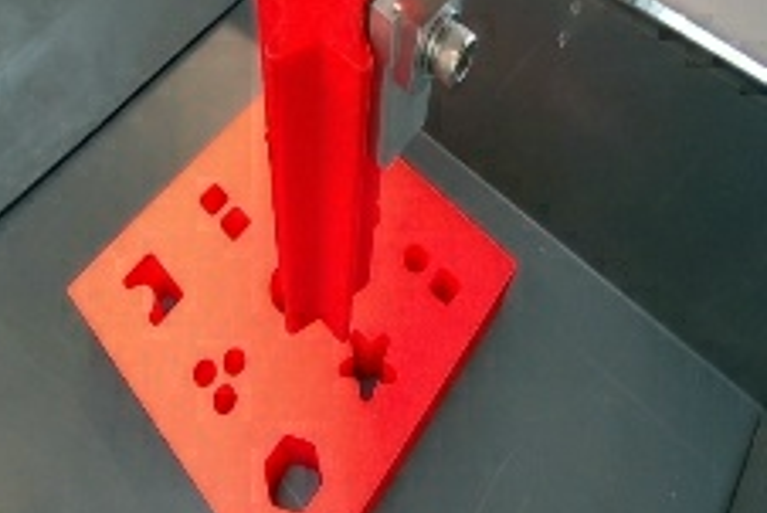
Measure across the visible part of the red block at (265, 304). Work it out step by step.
True size ~ 22.8 cm
Edges: (158, 197), (408, 447)
Apparent size = sqrt((408 - 158)**2 + (447 - 197)**2) = 354 px
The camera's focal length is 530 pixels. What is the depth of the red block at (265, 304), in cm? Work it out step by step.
Depth = focal length * true size / apparent size = 530 * 22.8 / 354 = 34.1 cm
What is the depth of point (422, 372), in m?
0.342
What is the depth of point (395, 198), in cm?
40.2
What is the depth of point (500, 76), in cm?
41.4
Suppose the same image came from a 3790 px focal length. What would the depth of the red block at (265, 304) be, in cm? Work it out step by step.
Depth = focal length * true size / apparent size = 3790 * 22.8 / 354 = 244.1 cm
